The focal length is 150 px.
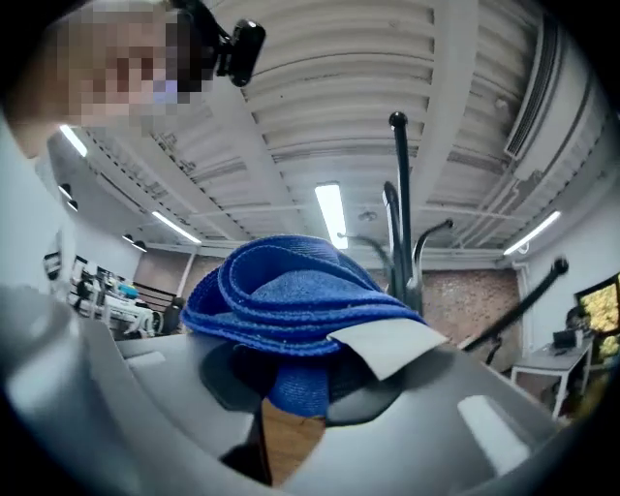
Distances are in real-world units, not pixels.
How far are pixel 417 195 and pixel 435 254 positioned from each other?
131.9 cm

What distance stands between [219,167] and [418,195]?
2342mm

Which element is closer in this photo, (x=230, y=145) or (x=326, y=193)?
(x=326, y=193)

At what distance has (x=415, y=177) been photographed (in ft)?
3.98

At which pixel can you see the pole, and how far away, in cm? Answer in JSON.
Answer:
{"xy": [404, 208], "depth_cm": 16.5}

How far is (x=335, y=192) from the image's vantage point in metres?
1.04

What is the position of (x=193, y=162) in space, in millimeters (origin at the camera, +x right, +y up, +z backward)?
(-1548, 1085, -1494)

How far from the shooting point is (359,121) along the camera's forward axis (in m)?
0.96

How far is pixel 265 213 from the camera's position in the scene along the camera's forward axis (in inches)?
95.24

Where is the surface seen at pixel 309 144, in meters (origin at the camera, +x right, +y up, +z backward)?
(0.005, 0.942, -1.238)

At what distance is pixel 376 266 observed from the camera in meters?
2.41

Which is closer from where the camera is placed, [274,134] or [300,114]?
[300,114]

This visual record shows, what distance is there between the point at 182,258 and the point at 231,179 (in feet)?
11.86

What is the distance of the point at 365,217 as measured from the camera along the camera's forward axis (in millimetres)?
1337

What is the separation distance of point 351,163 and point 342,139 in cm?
26.9

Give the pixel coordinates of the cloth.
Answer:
(292,304)

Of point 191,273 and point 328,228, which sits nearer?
point 328,228

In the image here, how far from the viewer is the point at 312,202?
2.00 metres

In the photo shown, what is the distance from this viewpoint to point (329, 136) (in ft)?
3.71
